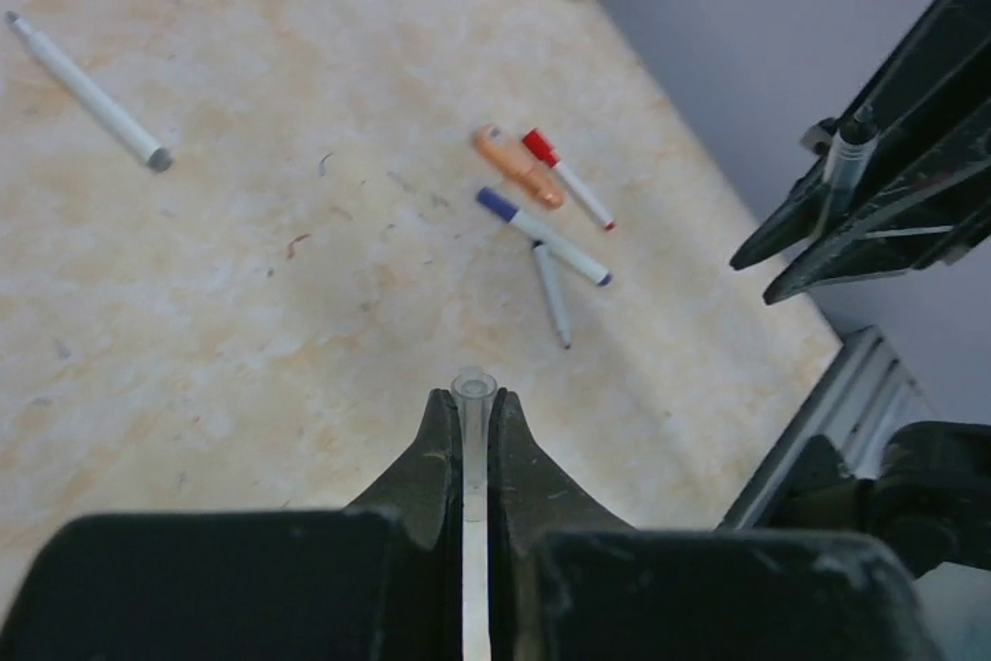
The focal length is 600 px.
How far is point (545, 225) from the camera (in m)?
0.468
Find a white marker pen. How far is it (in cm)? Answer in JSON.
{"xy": [492, 200], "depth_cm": 43.8}
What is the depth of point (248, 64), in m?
0.386
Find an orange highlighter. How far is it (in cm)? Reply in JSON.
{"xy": [496, 145], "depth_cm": 45.4}
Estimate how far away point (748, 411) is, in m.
0.505
